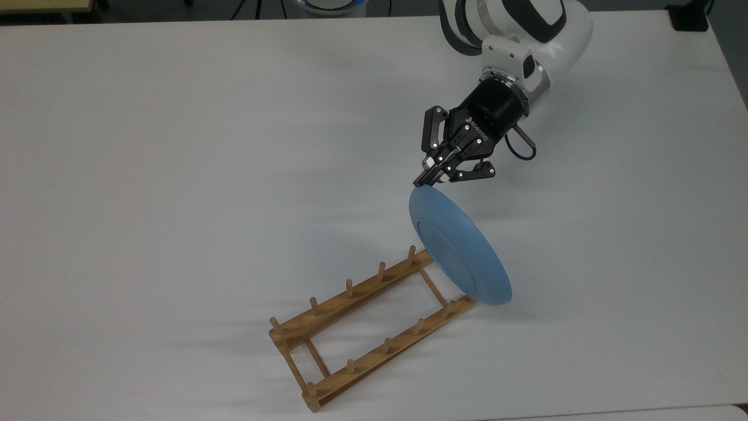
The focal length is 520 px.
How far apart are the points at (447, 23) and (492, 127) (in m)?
0.21
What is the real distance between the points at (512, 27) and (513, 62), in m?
0.07
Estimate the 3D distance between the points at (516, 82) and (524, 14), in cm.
8.8
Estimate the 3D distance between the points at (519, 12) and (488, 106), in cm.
13.1
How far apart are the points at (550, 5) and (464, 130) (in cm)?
20.3
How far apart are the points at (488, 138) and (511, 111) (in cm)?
4.6
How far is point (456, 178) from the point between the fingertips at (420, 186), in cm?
5.1
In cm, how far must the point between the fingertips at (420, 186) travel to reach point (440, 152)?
5.3
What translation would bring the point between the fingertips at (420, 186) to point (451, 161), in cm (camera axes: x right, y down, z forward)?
4.1, -3.4, 0.3
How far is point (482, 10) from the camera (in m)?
0.72
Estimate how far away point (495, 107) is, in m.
0.69
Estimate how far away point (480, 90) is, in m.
0.71
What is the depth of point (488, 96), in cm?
69.5
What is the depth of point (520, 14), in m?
0.69
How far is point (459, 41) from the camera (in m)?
0.80
